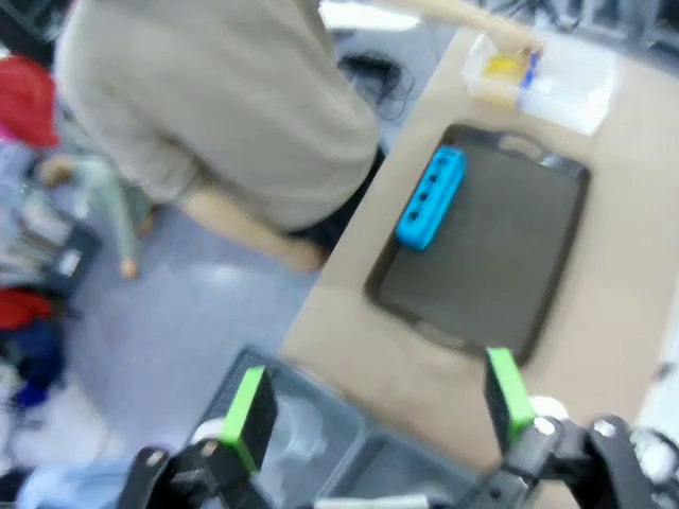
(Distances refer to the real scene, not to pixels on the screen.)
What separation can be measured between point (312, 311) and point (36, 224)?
7.679ft

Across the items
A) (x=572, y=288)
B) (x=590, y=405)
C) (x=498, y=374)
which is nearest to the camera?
(x=498, y=374)

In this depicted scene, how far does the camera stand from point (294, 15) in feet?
1.55

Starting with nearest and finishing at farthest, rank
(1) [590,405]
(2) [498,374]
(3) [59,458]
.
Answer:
(2) [498,374]
(1) [590,405]
(3) [59,458]

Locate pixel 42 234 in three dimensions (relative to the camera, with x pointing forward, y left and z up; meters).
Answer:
(2.005, 1.983, 0.170)

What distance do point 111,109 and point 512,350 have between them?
0.66 meters

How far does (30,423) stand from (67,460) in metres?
0.51

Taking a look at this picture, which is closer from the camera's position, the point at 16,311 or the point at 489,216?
the point at 489,216

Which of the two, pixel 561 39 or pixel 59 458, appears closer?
pixel 561 39

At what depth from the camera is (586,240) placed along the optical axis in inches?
21.81

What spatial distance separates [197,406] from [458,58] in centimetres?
179.2

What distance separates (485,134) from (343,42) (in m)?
2.00

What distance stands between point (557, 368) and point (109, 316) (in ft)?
8.07

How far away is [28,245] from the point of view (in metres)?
1.93

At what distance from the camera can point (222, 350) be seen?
1.78 meters

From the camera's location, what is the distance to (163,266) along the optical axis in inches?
83.04

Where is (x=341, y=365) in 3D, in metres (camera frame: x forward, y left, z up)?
(0.623, 0.002, -0.173)

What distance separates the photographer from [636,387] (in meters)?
0.45

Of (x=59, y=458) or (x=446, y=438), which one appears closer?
(x=446, y=438)

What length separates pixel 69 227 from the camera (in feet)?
7.06

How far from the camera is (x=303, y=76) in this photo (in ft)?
1.77

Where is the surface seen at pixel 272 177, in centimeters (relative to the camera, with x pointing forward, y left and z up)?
(63.5, 11.9, 14.0)

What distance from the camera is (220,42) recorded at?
0.42 metres
